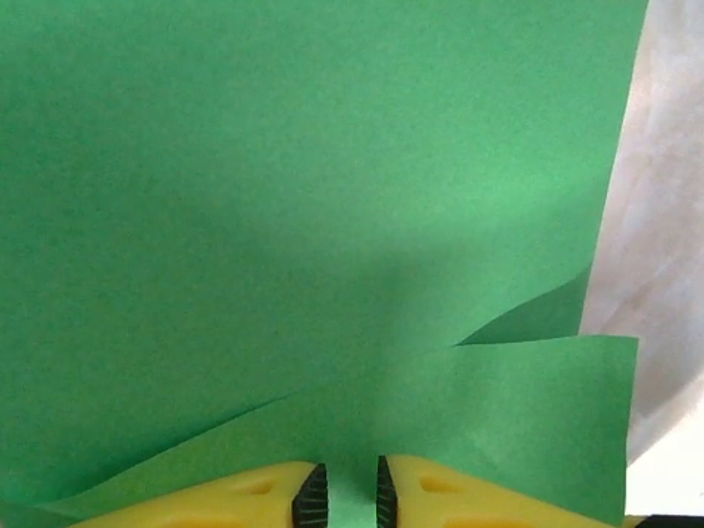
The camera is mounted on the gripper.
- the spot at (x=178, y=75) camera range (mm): 60
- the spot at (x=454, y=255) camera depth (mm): 91
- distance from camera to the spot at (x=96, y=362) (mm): 66
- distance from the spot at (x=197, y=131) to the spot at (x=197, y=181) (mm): 6
